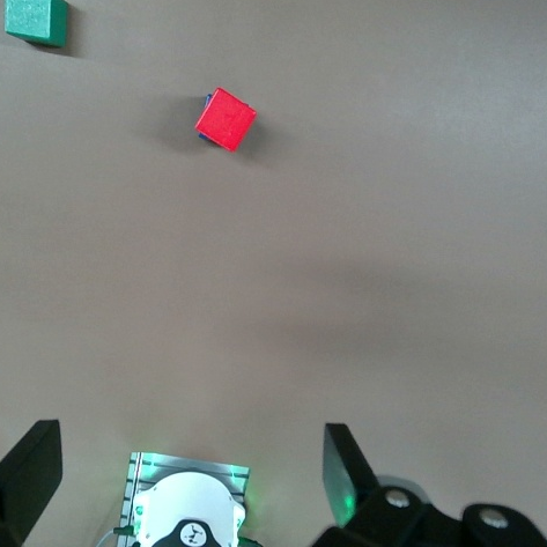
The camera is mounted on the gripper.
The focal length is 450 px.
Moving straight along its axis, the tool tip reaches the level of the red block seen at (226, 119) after 0.344 m.
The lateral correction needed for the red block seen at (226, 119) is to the right.
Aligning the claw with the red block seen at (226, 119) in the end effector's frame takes 0.013 m to the right and 0.185 m up.
